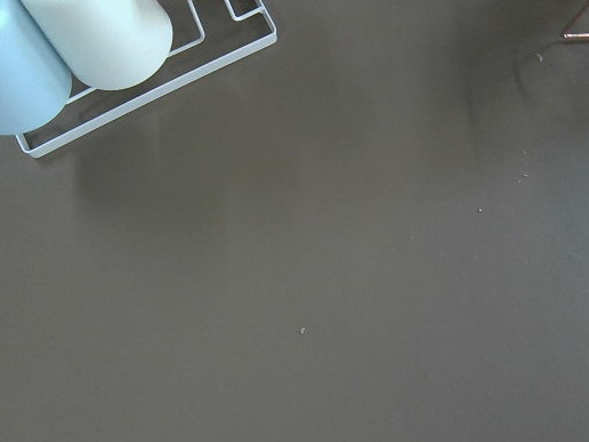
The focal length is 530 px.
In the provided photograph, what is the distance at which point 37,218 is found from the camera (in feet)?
1.408

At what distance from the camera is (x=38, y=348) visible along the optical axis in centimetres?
40.9

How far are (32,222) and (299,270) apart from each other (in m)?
0.217

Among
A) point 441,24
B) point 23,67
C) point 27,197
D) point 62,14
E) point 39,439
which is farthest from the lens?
point 441,24

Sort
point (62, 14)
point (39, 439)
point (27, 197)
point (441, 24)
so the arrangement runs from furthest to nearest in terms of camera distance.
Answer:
point (441, 24) > point (27, 197) > point (39, 439) > point (62, 14)

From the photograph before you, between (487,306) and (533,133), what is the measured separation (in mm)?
152

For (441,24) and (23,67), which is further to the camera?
(441,24)

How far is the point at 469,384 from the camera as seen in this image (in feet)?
1.311

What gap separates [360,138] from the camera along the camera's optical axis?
0.441 metres

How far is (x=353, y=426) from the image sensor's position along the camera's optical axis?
395 millimetres

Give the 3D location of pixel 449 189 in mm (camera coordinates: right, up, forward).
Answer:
(127, 26, 433)

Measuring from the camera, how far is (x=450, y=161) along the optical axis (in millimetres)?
437

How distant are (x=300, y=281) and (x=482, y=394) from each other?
161 millimetres

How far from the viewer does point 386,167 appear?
43.6 cm

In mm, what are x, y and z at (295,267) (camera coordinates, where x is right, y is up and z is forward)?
(0, -37, 420)

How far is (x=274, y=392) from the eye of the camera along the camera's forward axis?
40.1 centimetres

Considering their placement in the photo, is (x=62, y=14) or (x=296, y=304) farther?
(x=296, y=304)

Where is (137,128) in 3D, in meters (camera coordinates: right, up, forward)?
(-0.131, 0.077, 0.444)

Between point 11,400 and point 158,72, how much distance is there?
28.2cm

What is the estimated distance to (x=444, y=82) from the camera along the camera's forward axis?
17.75 inches

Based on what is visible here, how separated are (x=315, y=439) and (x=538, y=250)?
22.7 cm

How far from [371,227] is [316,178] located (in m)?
0.060

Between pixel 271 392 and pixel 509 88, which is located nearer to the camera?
pixel 271 392
